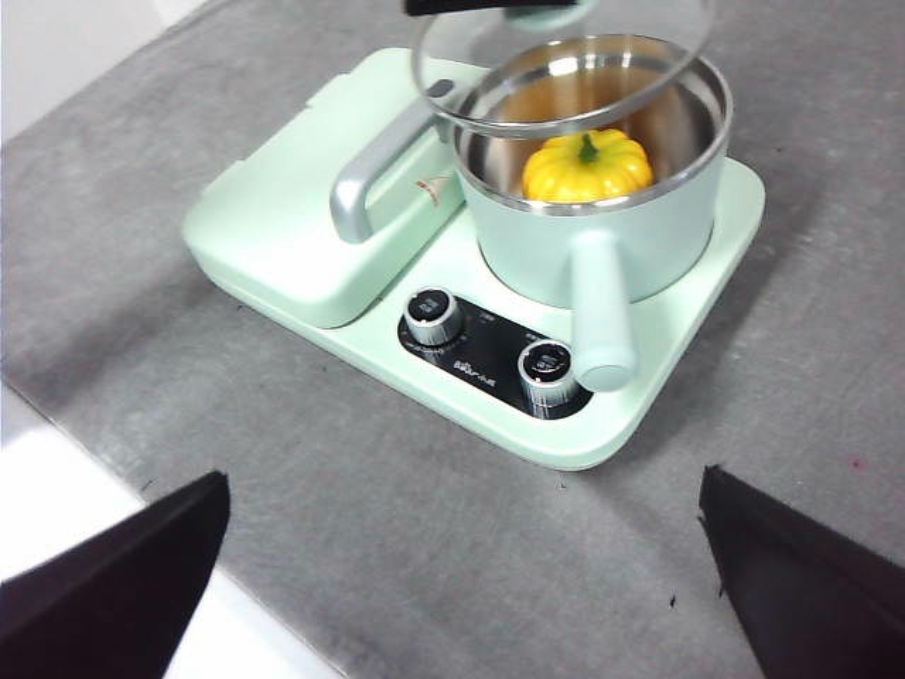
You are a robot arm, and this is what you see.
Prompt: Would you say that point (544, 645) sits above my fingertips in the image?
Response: No.

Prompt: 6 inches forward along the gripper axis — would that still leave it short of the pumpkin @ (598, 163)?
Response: yes

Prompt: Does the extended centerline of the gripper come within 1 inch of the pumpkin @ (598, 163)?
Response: no

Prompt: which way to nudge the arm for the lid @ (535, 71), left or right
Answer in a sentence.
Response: To line up with the lid @ (535, 71), the gripper must shift right.

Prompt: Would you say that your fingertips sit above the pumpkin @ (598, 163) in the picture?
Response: No.

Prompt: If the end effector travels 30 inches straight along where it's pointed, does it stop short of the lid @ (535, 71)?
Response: no

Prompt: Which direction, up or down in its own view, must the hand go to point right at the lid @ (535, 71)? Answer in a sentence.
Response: As shown by the wrist cam, the gripper reaches the lid @ (535, 71) in aim by moving up.

